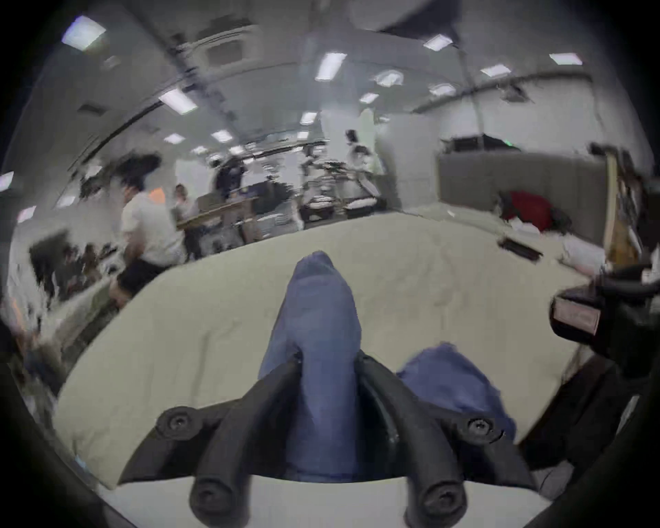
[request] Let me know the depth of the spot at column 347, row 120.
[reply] Looking through the camera, the spot at column 347, row 120 is about 487.0 cm away.
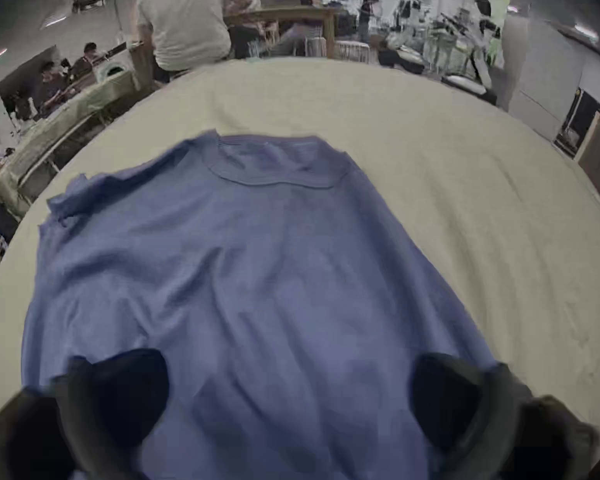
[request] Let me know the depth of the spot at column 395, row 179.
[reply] Looking through the camera, the spot at column 395, row 179 is about 20.1 cm away.
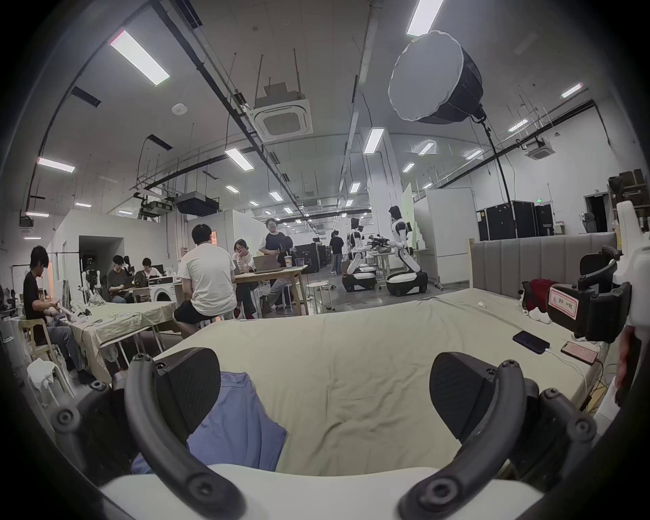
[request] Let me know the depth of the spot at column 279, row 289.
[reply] Looking through the camera, the spot at column 279, row 289 is about 321.2 cm away.
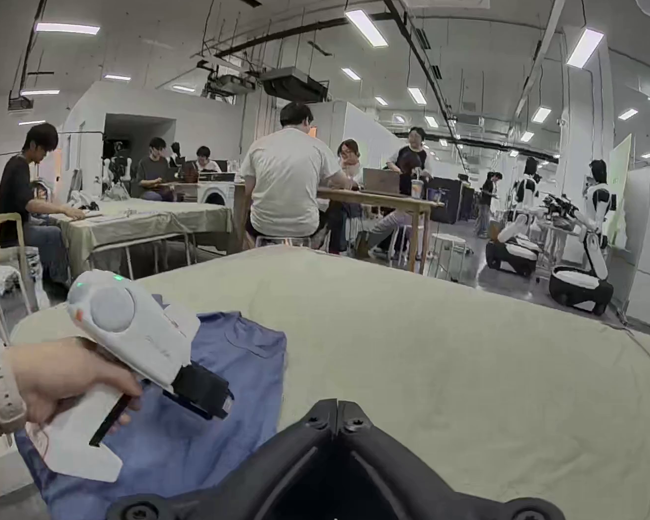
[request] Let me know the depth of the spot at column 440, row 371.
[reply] Looking through the camera, the spot at column 440, row 371 is about 46.9 cm away.
